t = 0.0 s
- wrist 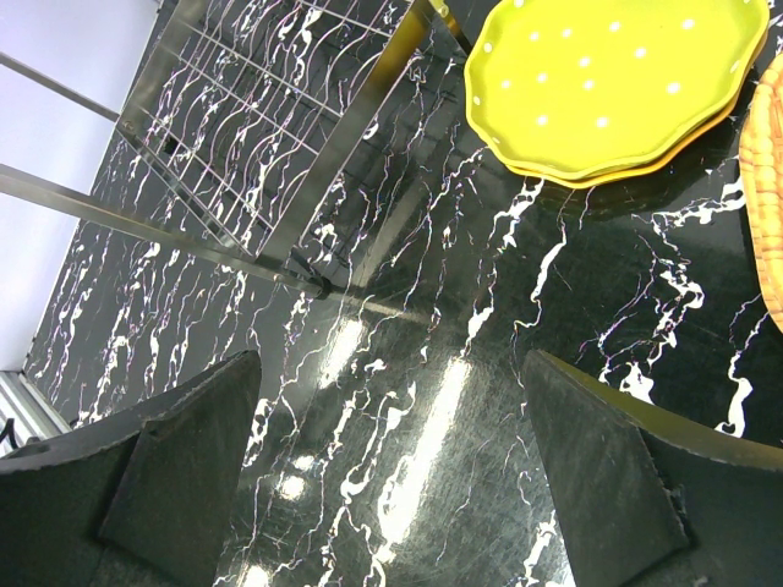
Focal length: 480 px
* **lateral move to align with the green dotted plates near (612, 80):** right 0.16m
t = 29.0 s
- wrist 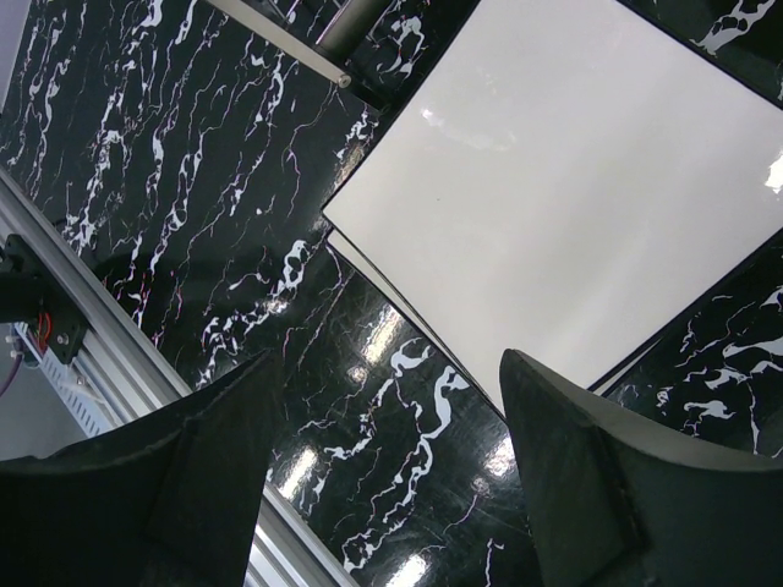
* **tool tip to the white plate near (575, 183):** 0.19m
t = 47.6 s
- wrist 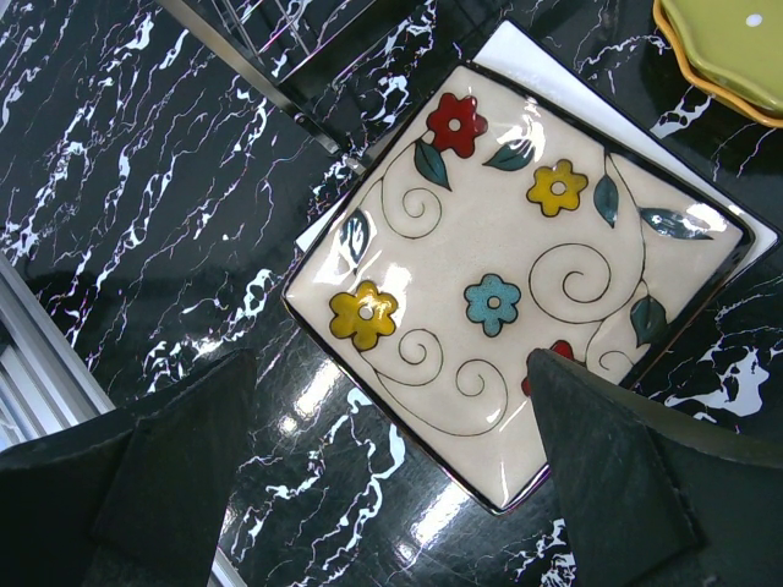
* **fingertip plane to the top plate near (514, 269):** 0.12m
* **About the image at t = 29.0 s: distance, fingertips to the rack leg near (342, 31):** 0.24m
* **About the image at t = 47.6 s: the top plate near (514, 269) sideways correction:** right 0.07m
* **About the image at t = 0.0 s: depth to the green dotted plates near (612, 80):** 0.34m
